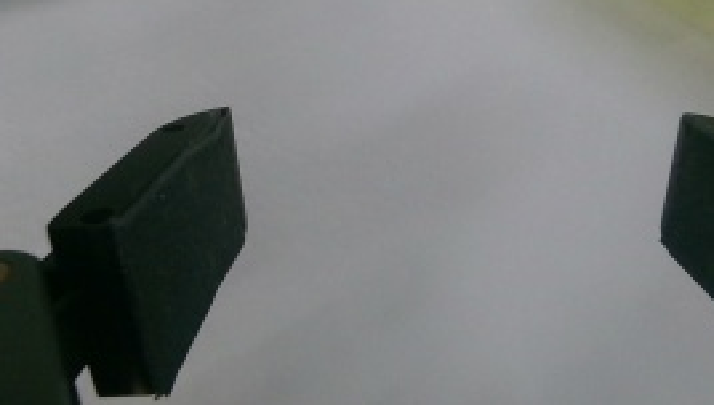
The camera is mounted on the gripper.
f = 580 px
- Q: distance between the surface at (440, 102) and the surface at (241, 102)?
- 6.9 centimetres
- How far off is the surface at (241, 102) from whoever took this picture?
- 19.4 centimetres
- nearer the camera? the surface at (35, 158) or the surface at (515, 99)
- The surface at (35, 158)
